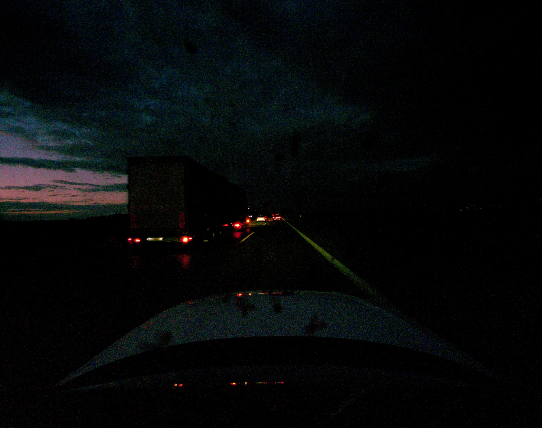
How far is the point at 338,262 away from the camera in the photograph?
6.16m

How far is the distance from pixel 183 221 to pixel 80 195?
317cm

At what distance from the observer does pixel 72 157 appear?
645 cm

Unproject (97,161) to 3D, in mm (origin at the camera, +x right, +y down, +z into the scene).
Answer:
(-5962, -1707, 6806)

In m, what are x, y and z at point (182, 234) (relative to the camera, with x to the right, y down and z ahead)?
(-3.66, 0.86, 8.07)

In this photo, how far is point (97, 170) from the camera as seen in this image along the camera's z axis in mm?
6826

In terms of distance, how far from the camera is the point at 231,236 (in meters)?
14.1

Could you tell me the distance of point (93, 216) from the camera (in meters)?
6.67

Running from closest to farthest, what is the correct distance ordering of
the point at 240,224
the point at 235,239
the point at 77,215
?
the point at 77,215 → the point at 235,239 → the point at 240,224

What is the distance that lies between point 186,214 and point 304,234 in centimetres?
901

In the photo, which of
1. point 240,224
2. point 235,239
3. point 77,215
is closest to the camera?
point 77,215

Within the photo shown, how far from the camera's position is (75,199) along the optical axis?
651 centimetres

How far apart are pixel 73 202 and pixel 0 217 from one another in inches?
224

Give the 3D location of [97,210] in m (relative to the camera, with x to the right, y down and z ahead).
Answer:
(-5.97, -0.09, 6.84)

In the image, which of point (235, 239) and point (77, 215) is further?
point (235, 239)

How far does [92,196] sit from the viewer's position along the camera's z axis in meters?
6.88

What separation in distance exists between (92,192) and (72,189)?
1.56 feet

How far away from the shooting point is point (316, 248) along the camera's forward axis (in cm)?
884

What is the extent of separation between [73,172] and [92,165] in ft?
2.19

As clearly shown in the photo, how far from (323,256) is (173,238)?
17.7 ft

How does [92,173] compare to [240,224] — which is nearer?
[92,173]

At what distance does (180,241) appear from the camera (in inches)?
315
